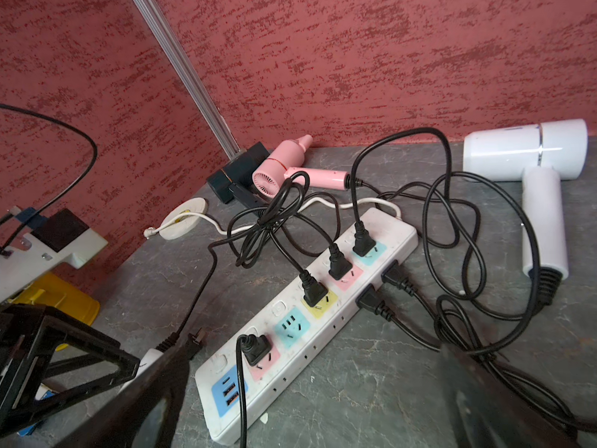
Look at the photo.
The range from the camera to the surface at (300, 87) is 56.0cm.
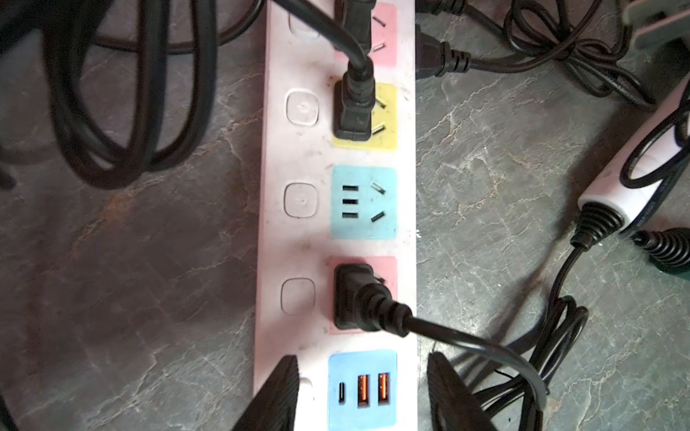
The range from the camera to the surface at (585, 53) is 19.5cm.
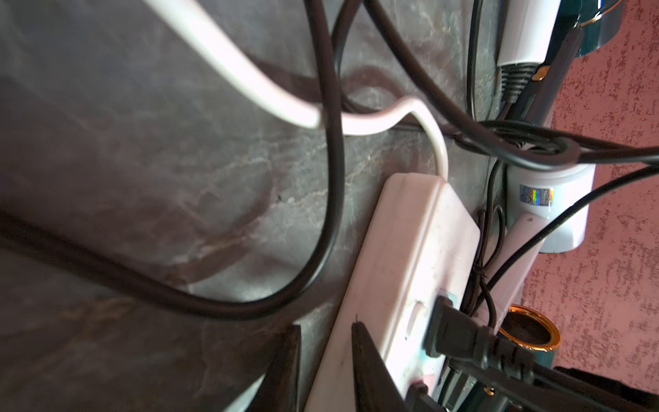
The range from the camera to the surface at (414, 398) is 11.4cm.
